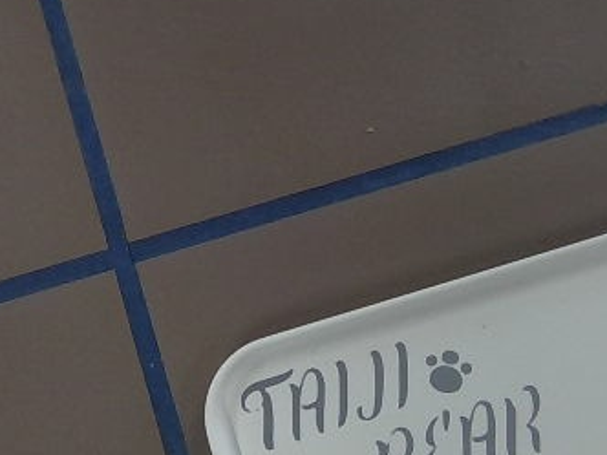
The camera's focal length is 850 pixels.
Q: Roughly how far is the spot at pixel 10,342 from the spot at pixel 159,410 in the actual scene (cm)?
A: 7.5 centimetres
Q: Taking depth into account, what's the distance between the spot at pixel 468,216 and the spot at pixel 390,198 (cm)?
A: 3.7 centimetres
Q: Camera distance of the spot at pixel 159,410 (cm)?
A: 37.9 centimetres
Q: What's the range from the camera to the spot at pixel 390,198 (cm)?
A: 39.7 centimetres
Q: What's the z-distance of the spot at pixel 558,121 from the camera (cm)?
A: 40.5 centimetres
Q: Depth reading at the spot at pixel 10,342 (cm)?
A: 38.1 centimetres
